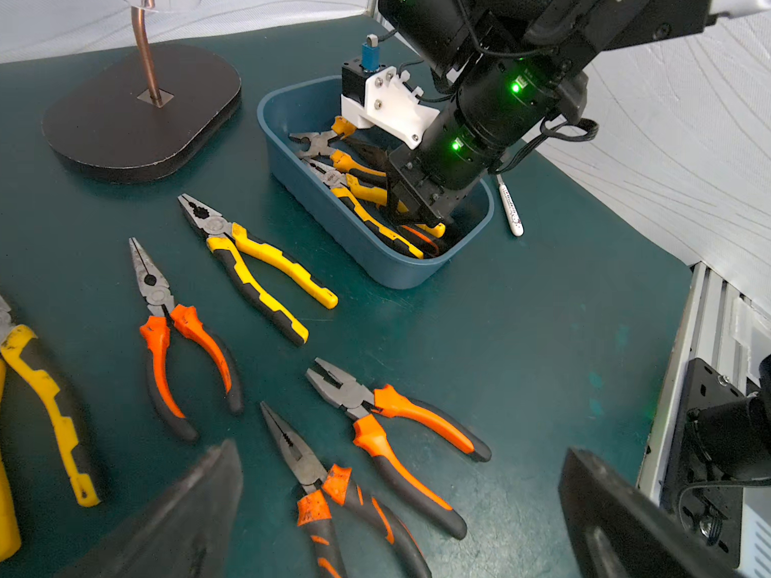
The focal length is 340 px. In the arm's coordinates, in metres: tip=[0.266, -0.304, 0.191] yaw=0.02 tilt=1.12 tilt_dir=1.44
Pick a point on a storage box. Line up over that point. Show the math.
Storage box: pixel (373, 255)
Spot straight below the gripper: (327, 509)
Gap right in the picture ≈ 0.017 m
Gap up in the picture ≈ 0.181 m
Picture right, in the arm's axes = (cos(yaw), sin(yaw)) = (cos(0.02), sin(0.02)) = (1.000, 0.020)
Picture up, in the arm's axes = (-sin(yaw), cos(yaw)) = (-0.020, 1.000)
Move = gap right × picture right + gap up × picture up = 0.017 × (1.000, 0.020) + 0.181 × (-0.020, 1.000) = (0.013, 0.181) m
New position = tip + move = (0.266, -0.304) + (0.013, 0.181) = (0.279, -0.123) m
Length of the move = √(0.013² + 0.181²) = 0.181 m
Lined up before moving (within 0.02 m)? 0.181 ≥ 0.02, so no
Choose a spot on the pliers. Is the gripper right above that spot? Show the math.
Pliers: pixel (271, 255)
Spot straight below the gripper: (327, 509)
Gap right in the picture ≈ -0.072 m
Gap up in the picture ≈ 0.182 m
Picture right, in the arm's axes = (cos(yaw), sin(yaw)) = (cos(0.02), sin(0.02)) = (1.000, 0.020)
Picture up, in the arm's axes = (-sin(yaw), cos(yaw)) = (-0.020, 1.000)
Move = gap right × picture right + gap up × picture up = -0.072 × (1.000, 0.020) + 0.182 × (-0.020, 1.000) = (-0.076, 0.181) m
New position = tip + move = (0.266, -0.304) + (-0.076, 0.181) = (0.190, -0.123) m
Length of the move = √((-0.076)² + 0.181²) = 0.196 m
Lined up (within 0.02 m)? 0.196 ≥ 0.02, so no
